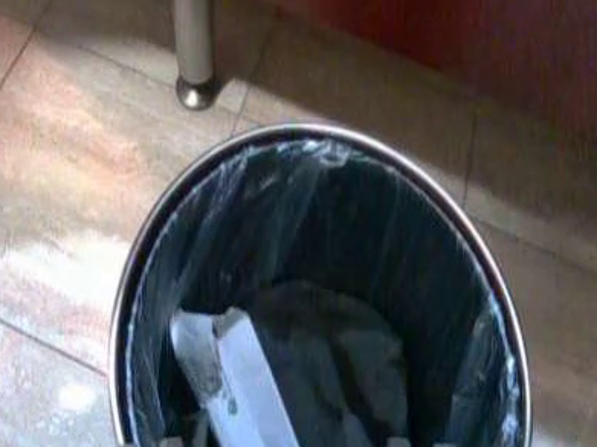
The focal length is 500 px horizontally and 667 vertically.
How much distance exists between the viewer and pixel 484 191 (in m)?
0.686

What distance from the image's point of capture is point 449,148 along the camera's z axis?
2.309 ft

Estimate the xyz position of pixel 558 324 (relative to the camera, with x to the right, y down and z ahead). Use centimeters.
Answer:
(31.1, 9.3, 62.8)

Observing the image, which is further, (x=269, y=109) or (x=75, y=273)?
(x=269, y=109)

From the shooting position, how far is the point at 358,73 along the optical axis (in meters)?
0.728

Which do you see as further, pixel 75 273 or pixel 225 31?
pixel 225 31

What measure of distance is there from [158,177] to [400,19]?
326mm

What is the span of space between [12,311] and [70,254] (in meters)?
0.080

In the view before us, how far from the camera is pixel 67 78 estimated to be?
2.158ft

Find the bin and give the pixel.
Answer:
(475, 340)

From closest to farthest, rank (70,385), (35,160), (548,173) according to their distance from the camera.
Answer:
(70,385) → (35,160) → (548,173)

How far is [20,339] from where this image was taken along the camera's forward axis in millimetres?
517

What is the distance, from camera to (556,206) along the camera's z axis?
694mm

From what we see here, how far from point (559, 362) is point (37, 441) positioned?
59.0cm

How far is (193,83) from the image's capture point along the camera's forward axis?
25.66 inches

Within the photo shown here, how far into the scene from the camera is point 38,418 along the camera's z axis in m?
0.489

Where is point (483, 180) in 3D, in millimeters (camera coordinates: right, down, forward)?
(242, -41, 692)

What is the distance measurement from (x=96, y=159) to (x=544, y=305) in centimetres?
57.2
